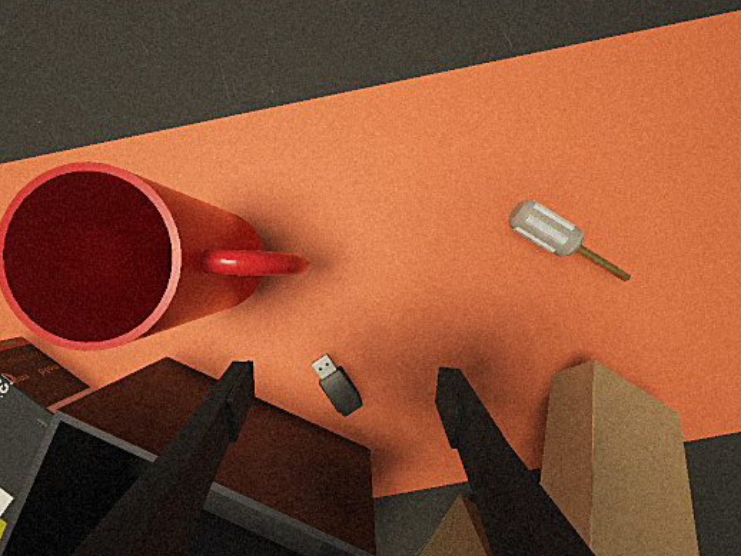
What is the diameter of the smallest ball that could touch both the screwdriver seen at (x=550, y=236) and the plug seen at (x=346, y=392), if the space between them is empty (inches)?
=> 5.4 inches
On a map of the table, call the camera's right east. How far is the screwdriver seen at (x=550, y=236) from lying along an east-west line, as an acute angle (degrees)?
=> 31 deg
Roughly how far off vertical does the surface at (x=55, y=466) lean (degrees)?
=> 0 deg
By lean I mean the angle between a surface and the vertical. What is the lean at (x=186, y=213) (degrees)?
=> 0 deg
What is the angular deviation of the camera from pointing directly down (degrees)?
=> 3 deg
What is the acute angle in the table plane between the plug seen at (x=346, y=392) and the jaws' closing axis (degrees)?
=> 54 deg
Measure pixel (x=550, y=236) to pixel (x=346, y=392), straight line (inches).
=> 6.1 inches
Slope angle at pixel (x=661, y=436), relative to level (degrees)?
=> 39 deg
